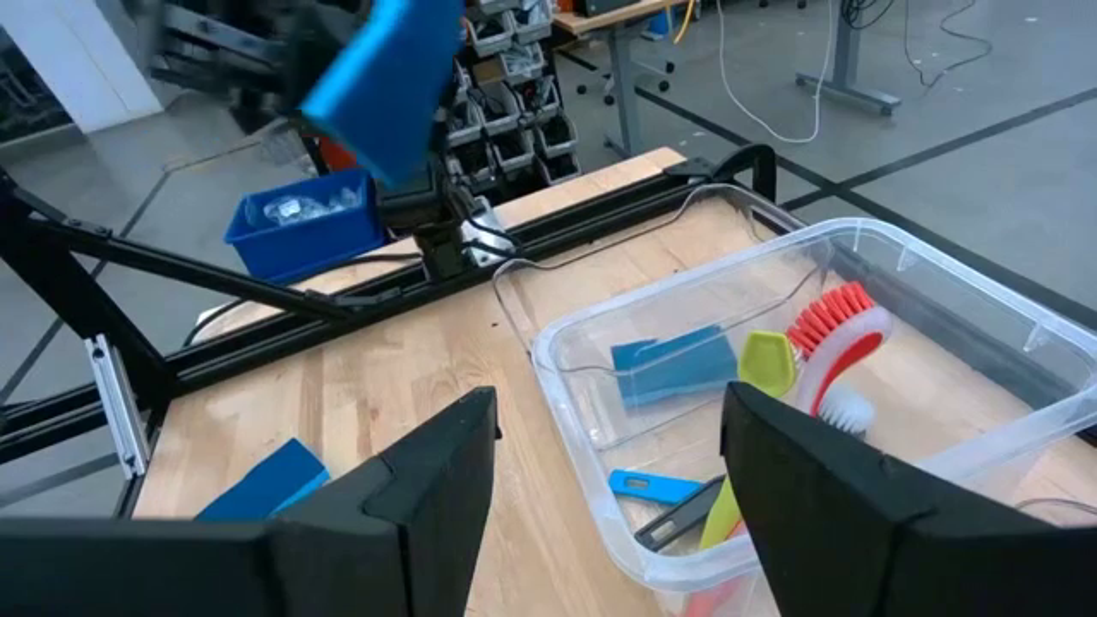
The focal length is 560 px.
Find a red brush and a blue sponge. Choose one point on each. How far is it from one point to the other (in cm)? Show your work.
Red brush: pixel (840, 331), depth ≈ 37.2 cm
Blue sponge: pixel (287, 477), depth ≈ 49.6 cm
Offset across the image ≈ 45.4 cm
Depth offset = 49.6 - 37.2 = 12.4 cm
Total distance = sqrt(offset across the image^2 + depth offset^2) = sqrt(45.4^2 + 12.4^2) = 47.1 cm
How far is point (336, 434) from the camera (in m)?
0.542
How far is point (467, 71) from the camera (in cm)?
215.8
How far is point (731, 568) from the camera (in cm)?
22.5
